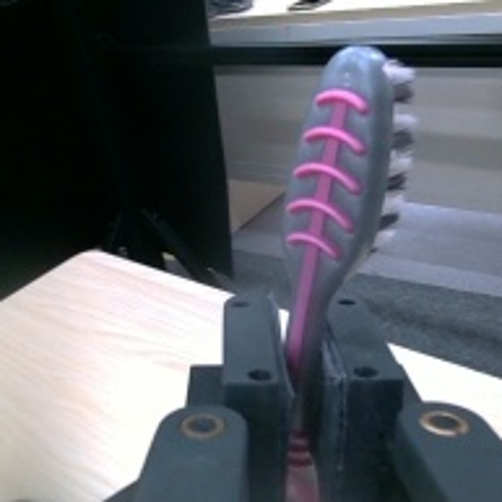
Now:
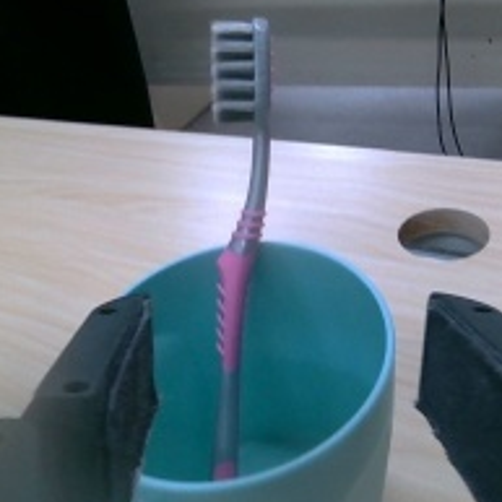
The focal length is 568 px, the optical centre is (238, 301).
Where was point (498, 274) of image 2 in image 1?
out of view
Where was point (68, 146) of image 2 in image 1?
[171, 304]
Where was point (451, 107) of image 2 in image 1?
out of view
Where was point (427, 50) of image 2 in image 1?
[501, 182]
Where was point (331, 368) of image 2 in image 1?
out of view
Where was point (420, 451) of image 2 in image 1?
out of view
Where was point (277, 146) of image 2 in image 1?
hidden
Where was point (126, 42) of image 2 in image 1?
[213, 150]
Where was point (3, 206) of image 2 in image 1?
[112, 364]
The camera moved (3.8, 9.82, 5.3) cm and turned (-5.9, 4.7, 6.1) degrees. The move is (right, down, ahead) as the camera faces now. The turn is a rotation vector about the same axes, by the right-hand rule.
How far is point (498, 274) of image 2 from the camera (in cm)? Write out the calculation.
Same point in image 1: out of view, so can't triangulate
Estimated depth ~ 29.4 cm
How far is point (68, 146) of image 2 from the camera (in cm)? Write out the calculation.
Same point in image 1: (171, 304)
Lens distortion: small
Without the rotation = (171, 304) rotated by (5.9, -4.7, -6.1) degrees = (120, 255)
Shift in y = 255 - 146 = 109 px
Pixels from centre = 255 - 301 = -46 px
Depth = (focal length * move down - pixels from centre * move ahead) / shift = (568 * 9.82 - (-46) * 5.3) / 109 = (5577.76 - (-243.8)) / 109 = 5821.56 / 109 = 53.4 cm
